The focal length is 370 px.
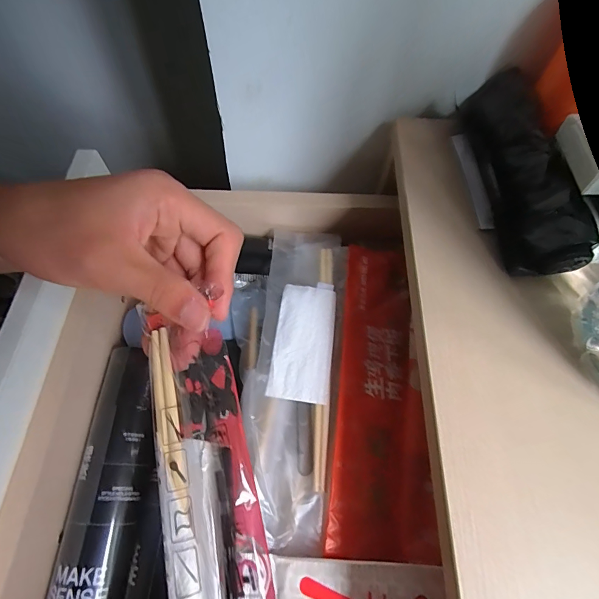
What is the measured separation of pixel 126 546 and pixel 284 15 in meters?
0.379

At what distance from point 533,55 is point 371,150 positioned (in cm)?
12.4

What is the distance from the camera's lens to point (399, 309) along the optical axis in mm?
311

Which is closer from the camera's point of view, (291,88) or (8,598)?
(8,598)

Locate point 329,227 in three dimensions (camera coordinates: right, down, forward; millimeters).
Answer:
(27, -66, 337)

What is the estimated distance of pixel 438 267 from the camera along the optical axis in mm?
236

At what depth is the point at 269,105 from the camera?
316 mm

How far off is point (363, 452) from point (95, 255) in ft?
0.671

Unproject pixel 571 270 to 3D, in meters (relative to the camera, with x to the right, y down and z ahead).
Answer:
(0.168, -0.018, 0.231)

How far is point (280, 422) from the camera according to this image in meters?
0.262

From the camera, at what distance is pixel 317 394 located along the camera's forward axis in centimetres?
27.0

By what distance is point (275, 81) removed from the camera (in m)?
0.301

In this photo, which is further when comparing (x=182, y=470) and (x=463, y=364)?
(x=463, y=364)

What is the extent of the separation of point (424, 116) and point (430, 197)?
0.086 metres

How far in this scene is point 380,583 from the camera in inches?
8.38

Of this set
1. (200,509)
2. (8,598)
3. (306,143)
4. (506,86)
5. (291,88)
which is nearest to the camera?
(200,509)

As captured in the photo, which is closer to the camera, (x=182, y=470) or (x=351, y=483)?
(x=182, y=470)

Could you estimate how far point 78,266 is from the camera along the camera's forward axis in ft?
0.549

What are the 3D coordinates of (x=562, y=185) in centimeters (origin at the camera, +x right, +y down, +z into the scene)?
(15.7, -6.8, 22.4)

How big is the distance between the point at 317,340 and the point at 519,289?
0.139 meters

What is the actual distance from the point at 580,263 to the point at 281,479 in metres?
0.230

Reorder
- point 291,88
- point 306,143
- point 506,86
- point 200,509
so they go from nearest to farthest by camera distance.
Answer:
1. point 200,509
2. point 506,86
3. point 291,88
4. point 306,143

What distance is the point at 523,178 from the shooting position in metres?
0.238
